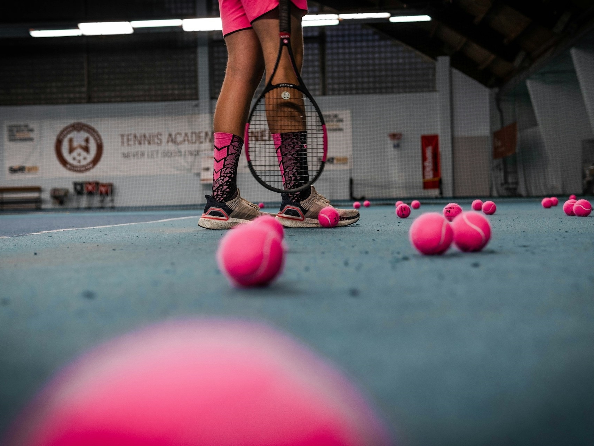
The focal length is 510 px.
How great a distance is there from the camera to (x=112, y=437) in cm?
41

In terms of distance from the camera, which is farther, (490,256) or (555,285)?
(490,256)

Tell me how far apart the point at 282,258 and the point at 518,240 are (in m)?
0.99

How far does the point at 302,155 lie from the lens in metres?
2.34

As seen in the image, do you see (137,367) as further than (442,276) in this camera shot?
No

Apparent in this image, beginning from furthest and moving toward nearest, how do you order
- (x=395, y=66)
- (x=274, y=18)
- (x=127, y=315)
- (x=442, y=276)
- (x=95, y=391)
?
(x=395, y=66) > (x=274, y=18) > (x=442, y=276) > (x=127, y=315) > (x=95, y=391)

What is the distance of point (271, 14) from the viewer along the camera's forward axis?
2191 millimetres

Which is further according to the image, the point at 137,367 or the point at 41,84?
the point at 41,84

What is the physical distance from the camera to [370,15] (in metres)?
10.0

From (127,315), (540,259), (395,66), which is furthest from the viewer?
(395,66)

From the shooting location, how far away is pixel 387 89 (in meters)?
12.6

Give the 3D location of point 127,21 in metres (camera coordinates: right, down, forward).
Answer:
(-3.33, -3.97, 10.05)

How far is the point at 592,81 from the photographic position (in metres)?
8.06

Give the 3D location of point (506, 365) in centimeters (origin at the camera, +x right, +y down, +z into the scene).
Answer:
(20, 13, 47)

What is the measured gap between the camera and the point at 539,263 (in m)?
1.05

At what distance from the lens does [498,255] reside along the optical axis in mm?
1225

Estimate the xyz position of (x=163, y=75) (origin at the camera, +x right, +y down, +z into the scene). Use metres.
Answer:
(-3.36, -3.70, 12.80)

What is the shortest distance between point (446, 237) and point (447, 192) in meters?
12.2

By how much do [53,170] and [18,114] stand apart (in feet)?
5.38

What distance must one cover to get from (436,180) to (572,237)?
11537 mm

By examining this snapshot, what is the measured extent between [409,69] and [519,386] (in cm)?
1304

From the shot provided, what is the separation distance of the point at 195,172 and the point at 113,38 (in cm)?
392

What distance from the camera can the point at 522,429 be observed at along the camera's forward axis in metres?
0.40
